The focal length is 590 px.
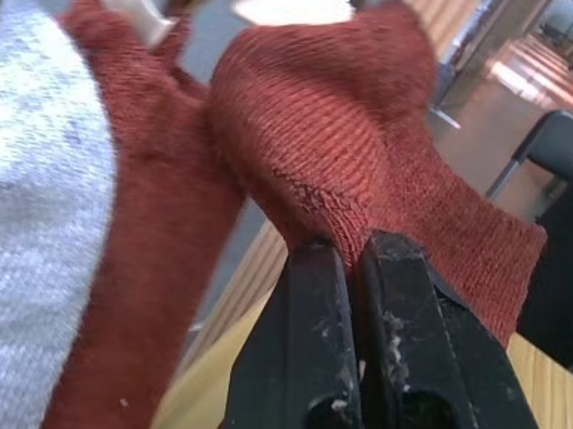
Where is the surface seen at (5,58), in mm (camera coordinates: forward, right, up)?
(96, -45, 25)

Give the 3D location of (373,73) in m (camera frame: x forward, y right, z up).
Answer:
(0.112, 0.017, 0.027)

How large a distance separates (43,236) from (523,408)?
8.1 centimetres

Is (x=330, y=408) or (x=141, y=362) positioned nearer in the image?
(x=330, y=408)

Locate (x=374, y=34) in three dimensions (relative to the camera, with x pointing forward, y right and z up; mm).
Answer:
(113, 17, 35)

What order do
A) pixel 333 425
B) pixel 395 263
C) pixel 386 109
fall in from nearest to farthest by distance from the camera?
1. pixel 333 425
2. pixel 395 263
3. pixel 386 109

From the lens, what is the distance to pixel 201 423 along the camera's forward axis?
246 millimetres

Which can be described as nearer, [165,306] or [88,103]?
[88,103]

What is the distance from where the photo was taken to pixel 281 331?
7.4 centimetres

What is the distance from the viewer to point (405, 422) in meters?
0.062

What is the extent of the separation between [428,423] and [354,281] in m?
0.030

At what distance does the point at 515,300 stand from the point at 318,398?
8.0 centimetres

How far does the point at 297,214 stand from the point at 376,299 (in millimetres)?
28

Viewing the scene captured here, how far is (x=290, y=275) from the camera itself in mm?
84

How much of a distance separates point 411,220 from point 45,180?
7.1 centimetres

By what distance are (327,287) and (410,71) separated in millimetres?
58

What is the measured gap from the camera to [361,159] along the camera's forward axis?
107mm

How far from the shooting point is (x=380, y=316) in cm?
7.3

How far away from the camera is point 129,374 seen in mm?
137

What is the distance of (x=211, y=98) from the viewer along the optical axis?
4.59 inches

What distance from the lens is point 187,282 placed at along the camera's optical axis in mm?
141

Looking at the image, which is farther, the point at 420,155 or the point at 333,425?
the point at 420,155

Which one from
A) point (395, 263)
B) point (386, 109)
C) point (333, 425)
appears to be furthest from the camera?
point (386, 109)
